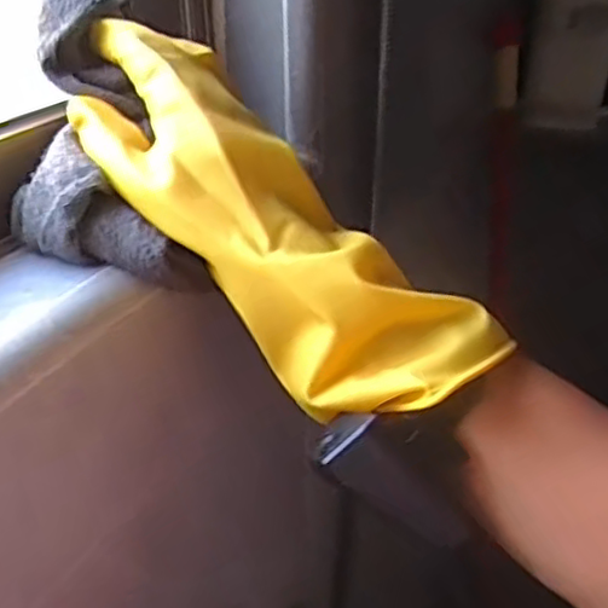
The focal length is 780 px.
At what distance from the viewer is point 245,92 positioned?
1.654ft

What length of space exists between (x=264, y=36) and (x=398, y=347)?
24.2cm

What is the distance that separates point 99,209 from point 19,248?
46 millimetres

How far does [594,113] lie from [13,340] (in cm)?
93.9

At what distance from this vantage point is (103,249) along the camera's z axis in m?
0.35

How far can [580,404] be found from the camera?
13.48 inches

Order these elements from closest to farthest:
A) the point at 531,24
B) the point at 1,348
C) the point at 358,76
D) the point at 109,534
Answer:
the point at 1,348 → the point at 109,534 → the point at 358,76 → the point at 531,24

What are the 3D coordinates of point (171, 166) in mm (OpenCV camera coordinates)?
(-59, -61, 343)

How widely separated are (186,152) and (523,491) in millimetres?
206

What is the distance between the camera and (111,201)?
35.8cm

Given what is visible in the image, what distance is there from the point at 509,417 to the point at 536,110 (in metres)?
0.85

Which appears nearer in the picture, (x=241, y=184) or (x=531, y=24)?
(x=241, y=184)

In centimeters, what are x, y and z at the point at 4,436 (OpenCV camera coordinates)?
(-11.5, 5.1, 29.7)

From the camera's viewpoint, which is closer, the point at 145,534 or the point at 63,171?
the point at 63,171

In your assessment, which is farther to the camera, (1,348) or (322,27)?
(322,27)

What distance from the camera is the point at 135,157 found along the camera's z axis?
13.74 inches

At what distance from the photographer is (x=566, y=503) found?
1.067 feet

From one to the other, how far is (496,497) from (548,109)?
845 millimetres

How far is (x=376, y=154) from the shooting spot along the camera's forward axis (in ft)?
1.89

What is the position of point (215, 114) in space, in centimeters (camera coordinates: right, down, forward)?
(-4.1, -8.7, 35.4)

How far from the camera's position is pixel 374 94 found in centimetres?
55.9

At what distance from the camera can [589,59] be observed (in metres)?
1.01

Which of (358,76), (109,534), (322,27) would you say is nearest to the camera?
(109,534)
